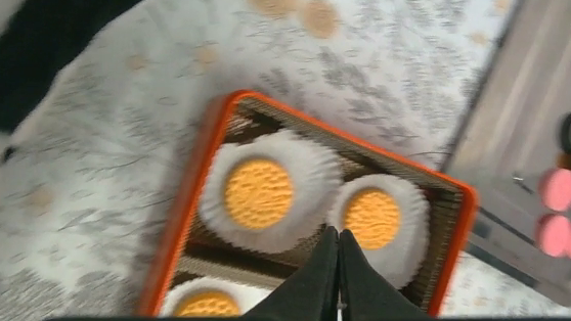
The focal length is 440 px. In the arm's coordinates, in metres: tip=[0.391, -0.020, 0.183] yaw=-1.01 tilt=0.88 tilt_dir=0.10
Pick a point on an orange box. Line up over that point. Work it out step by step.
Orange box: at (244, 116)
Going straight down, the gripper lands at: (227, 185)
Offset right in the image ≈ 0.011 m
Offset up in the image ≈ 0.046 m
Image right, in the arm's axes = (cos(yaw), sin(yaw)) = (cos(-1.01), sin(-1.01)) = (0.532, -0.847)
Image up, in the arm's axes = (-sin(yaw), cos(yaw)) = (0.847, 0.532)
Move = offset right × image right + offset up × image up = 0.011 × (0.532, -0.847) + 0.046 × (0.847, 0.532) = (0.045, 0.015) m
Goal = tip + move = (0.391, -0.020) + (0.045, 0.015) = (0.436, -0.005) m
Distance to move = √(0.045² + 0.015²) = 0.047 m
Lined up to begin with (within 0.02 m)? 0.047 ≥ 0.02, so no
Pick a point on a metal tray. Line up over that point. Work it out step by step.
Metal tray: at (554, 56)
Going straight down, the gripper lands at: (227, 185)
Offset right in the image ≈ 0.329 m
Offset up in the image ≈ 0.111 m
Image right, in the arm's axes = (cos(yaw), sin(yaw)) = (cos(-1.01), sin(-1.01)) = (0.532, -0.847)
Image up, in the arm's axes = (-sin(yaw), cos(yaw)) = (0.847, 0.532)
Move = offset right × image right + offset up × image up = 0.329 × (0.532, -0.847) + 0.111 × (0.847, 0.532) = (0.269, -0.220) m
Goal = tip + move = (0.391, -0.020) + (0.269, -0.220) = (0.660, -0.240) m
Distance to move = √(0.269² + (-0.220)²) = 0.348 m
Lined up to begin with (within 0.02 m)? 0.348 ≥ 0.02, so no
